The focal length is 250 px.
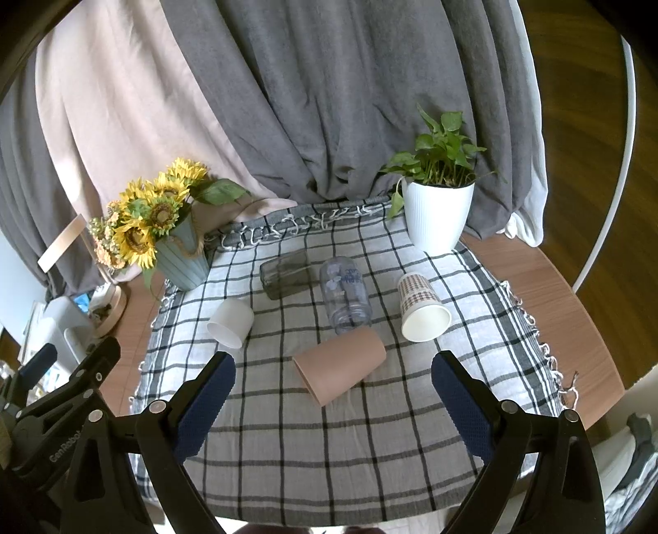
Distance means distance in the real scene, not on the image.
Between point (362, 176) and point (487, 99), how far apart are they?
32.2cm

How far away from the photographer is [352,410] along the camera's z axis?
11.91 inches

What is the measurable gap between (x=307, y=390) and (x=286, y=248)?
33.7cm

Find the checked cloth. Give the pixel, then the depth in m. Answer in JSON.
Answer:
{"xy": [329, 452], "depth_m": 0.265}

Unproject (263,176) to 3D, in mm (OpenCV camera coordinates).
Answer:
(-176, -272, 593)

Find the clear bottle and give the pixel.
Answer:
(344, 294)

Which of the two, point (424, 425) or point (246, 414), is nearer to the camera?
point (424, 425)

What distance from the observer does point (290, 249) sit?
0.563 meters

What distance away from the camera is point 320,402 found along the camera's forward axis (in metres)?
0.275

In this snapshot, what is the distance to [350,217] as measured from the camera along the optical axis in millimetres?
597

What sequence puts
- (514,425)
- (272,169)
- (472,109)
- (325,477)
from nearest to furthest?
(514,425) → (325,477) → (472,109) → (272,169)

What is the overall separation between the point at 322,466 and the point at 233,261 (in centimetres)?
47.6

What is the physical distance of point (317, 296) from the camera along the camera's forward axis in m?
0.454

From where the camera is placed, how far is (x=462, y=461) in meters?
0.221

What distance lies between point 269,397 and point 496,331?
0.363 meters

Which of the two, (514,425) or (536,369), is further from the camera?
(536,369)

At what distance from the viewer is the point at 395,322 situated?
1.278 ft

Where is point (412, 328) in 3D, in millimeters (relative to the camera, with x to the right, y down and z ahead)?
(111, 65, 338)

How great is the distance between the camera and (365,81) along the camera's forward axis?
0.366 m
